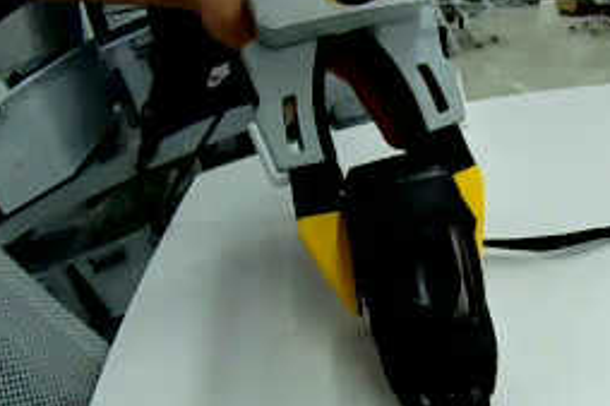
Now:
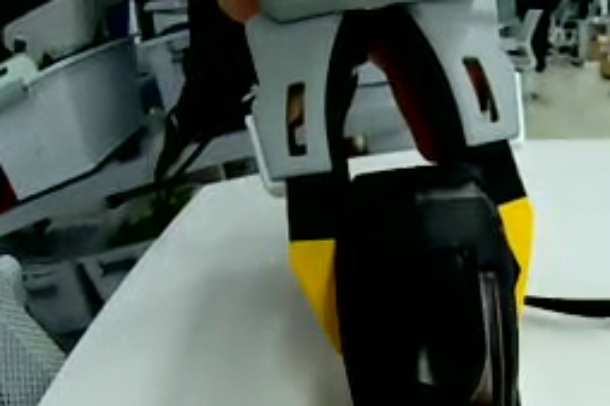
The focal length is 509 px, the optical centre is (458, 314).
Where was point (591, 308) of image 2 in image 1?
[538, 244]
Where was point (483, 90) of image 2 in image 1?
[434, 87]
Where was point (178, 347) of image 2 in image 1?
[210, 317]
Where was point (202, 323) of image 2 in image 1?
[226, 295]
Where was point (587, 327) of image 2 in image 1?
[536, 259]
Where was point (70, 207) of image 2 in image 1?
[55, 213]
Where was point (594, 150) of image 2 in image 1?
[547, 99]
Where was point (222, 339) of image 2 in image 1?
[247, 306]
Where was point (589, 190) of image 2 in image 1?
[543, 140]
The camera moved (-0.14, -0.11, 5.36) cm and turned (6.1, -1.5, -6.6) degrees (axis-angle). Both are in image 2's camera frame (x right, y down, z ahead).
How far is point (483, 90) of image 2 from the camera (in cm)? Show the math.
In image 1: (434, 87)
Lens distortion: too large to triangulate
Estimated depth ≈ 17.2 cm
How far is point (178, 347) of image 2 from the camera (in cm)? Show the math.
In image 1: (210, 317)
Lens distortion: too large to triangulate
Estimated depth ≈ 22.5 cm
